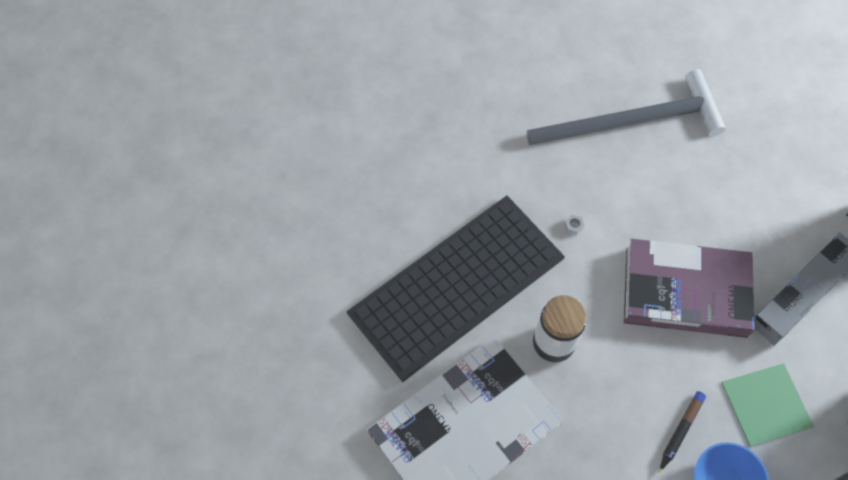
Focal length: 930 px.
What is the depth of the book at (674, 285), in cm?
129.8
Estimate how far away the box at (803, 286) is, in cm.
125.8
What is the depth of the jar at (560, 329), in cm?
122.6
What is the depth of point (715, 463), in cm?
123.7
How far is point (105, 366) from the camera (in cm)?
129.7
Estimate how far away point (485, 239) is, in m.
1.363
